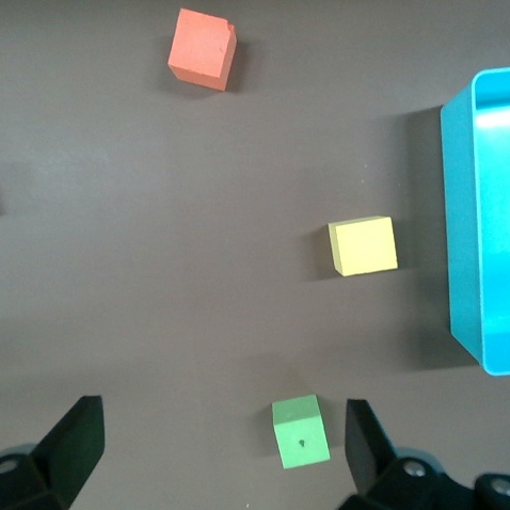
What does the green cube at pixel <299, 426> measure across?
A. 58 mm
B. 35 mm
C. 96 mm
A. 58 mm
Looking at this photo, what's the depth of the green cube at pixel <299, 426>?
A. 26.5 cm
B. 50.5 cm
B. 50.5 cm
